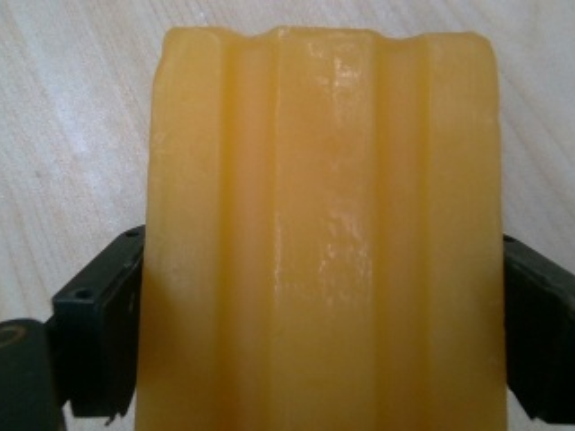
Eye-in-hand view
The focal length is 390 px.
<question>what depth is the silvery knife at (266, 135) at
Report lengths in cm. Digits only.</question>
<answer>Can't see any silvery knife.</answer>
<question>The spot at pixel (320, 119) is how far from the camera (cm)? Digits only.</question>
<answer>7.7</answer>
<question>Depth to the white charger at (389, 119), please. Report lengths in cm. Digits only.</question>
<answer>Not in the image.</answer>
<question>Say the depth of the block at (324, 234). Report lengths in cm. Digits only.</question>
<answer>7.4</answer>
